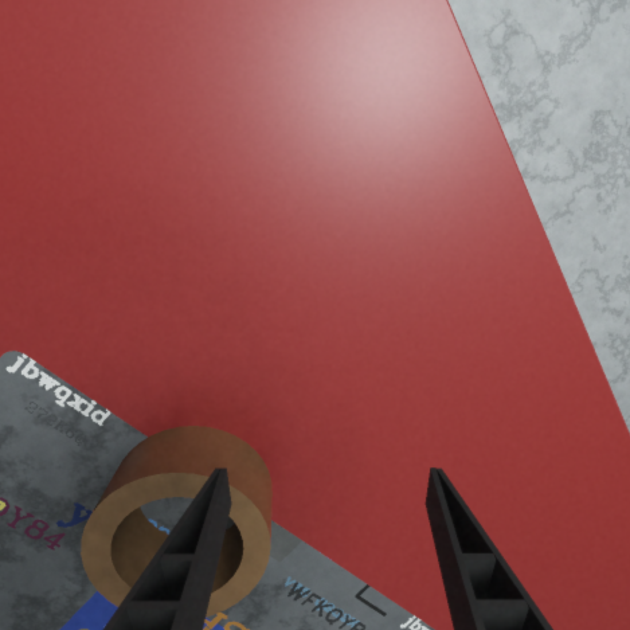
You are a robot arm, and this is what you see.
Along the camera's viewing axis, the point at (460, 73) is 0.237m out.
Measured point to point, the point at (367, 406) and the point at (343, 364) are 0.036m apart.
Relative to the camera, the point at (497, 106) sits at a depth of 0.905m.
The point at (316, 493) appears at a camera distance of 0.314m.
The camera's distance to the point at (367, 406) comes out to 0.296m.
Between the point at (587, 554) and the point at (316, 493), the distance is 0.240m.
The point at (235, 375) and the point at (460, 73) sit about 0.228m from each other.
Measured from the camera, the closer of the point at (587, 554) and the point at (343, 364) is the point at (343, 364).
